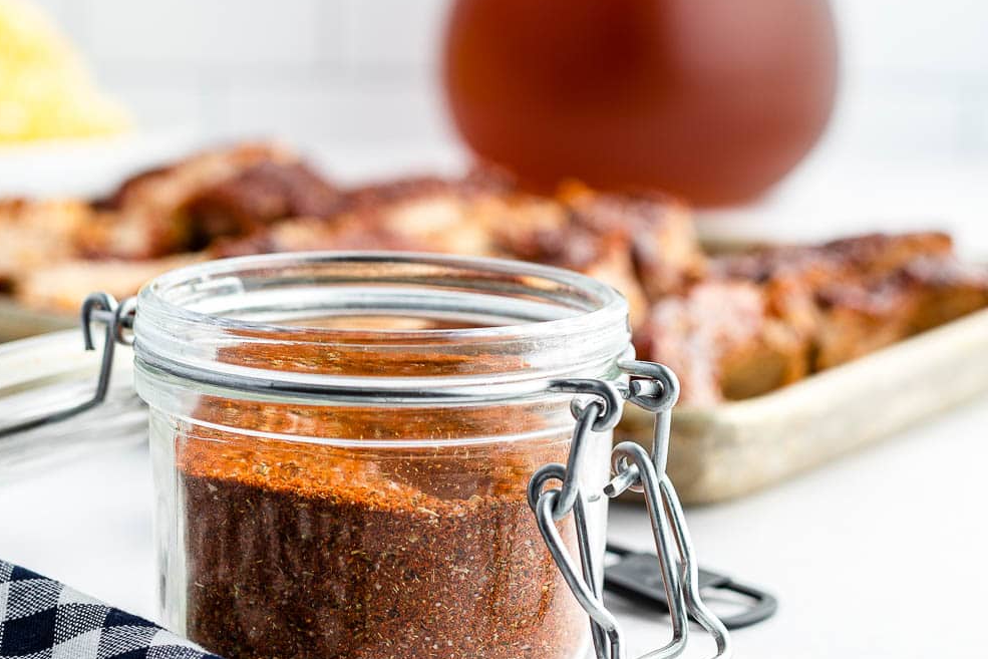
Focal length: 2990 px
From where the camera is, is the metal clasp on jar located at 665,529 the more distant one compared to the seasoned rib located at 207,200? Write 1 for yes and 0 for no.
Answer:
0
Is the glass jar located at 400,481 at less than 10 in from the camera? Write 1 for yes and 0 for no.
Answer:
0
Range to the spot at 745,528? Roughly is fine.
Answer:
about 26 in
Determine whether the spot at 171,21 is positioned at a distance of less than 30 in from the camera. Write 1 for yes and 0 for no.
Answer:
0
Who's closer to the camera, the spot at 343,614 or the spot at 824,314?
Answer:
the spot at 343,614
